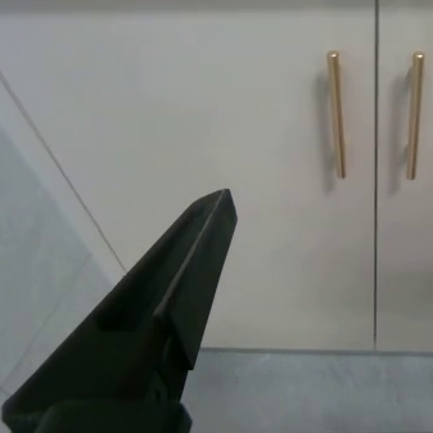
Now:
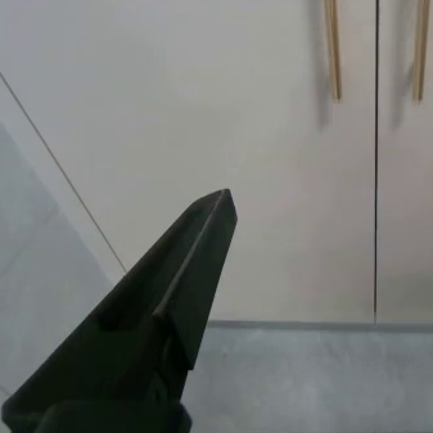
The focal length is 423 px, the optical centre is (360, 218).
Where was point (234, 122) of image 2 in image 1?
[250, 188]
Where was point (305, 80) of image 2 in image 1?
[313, 156]
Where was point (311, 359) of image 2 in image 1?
[316, 381]
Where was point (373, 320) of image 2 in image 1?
[373, 345]
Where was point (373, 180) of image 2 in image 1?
[373, 235]
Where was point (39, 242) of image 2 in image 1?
[73, 284]
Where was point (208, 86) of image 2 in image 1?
[229, 160]
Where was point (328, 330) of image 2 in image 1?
[332, 354]
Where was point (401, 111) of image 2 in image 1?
[398, 180]
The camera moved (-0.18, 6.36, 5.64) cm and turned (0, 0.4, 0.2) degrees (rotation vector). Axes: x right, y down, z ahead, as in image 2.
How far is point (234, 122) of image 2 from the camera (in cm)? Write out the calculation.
In image 1: (250, 188)
Lens distortion: small
Corrected for the turn = (250, 188) rotated by (0, -0.4, -0.2) degrees = (247, 188)
Shift in y = 188 - 122 = 66 px
Pixels from centre = 188 - 218 = -30 px
Depth = (focal length * move down - pixels from centre * move ahead) / shift = (423 * 6.36 - (-30) * 5.64) / 66 = (2690.28 - (-169.2)) / 66 = 2859.48 / 66 = 43.3 cm
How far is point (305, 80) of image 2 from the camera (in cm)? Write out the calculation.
In image 1: (313, 156)
Lens distortion: small
Corrected for the turn = (313, 156) rotated by (0, -0.4, -0.2) degrees = (310, 156)
Shift in y = 156 - 80 = 76 px
Pixels from centre = 156 - 218 = -62 px
Depth = (focal length * move down - pixels from centre * move ahead) / shift = (423 * 6.36 - (-62) * 5.64) / 76 = (2690.28 - (-349.68)) / 76 = 3039.96 / 76 = 40.0 cm
